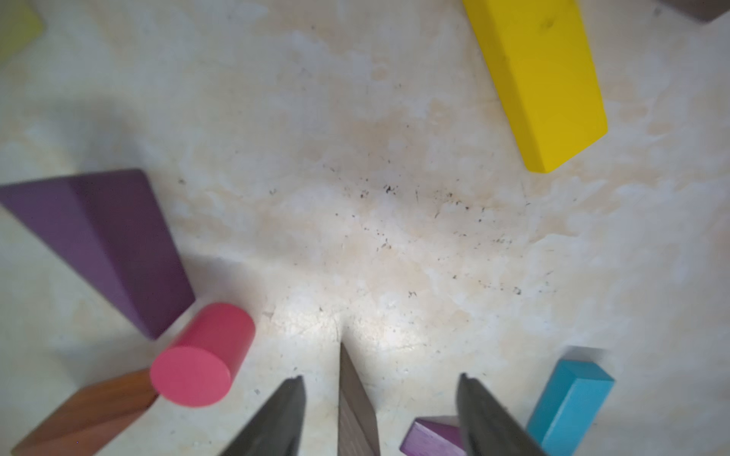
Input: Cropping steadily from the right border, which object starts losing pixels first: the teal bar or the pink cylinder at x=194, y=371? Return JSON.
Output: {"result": "the teal bar"}
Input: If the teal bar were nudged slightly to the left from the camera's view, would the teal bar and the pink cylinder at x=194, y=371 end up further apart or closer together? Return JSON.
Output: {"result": "closer together"}
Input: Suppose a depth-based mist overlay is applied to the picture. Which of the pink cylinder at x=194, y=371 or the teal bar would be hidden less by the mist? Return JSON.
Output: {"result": "the pink cylinder"}
